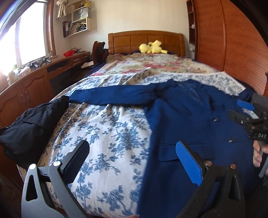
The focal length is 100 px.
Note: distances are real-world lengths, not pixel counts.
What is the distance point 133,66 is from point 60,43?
5.184ft

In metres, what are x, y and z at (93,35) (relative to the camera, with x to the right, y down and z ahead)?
(-0.783, -1.495, 1.506)

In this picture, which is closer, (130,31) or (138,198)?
(138,198)

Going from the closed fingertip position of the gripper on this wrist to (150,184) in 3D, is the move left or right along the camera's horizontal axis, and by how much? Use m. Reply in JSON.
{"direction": "right", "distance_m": 0.027}

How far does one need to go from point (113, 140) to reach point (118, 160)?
0.208 feet

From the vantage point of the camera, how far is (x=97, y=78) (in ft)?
2.316

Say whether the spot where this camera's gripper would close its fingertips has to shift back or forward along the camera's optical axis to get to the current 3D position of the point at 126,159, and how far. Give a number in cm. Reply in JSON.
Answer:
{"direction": "forward", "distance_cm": 5.4}

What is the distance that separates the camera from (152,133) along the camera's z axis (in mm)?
225

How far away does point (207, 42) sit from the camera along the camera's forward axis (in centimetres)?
95.6

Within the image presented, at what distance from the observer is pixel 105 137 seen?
0.804ft

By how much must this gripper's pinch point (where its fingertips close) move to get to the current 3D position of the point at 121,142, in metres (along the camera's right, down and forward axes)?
(-0.028, 0.037, 0.098)

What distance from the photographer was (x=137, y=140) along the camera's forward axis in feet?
0.760

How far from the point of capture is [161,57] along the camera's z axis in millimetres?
1335

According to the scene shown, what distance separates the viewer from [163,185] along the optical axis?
12.7cm

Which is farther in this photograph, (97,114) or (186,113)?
(97,114)

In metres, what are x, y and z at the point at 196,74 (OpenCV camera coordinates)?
(0.518, -0.310, 0.698)

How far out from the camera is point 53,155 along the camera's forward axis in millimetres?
183

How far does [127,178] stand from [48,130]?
0.943ft

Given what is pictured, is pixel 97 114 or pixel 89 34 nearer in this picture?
pixel 97 114

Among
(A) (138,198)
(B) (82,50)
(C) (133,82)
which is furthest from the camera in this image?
(B) (82,50)

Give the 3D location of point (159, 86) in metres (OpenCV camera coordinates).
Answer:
(0.129, -0.125, 0.482)

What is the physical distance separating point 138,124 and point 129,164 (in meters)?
0.123

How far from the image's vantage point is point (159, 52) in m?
1.456

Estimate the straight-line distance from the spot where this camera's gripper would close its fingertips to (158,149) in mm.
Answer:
86

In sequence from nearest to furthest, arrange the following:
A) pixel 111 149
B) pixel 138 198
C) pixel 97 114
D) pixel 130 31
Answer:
pixel 138 198, pixel 111 149, pixel 97 114, pixel 130 31

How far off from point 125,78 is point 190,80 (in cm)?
40.0

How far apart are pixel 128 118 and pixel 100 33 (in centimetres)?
203.5
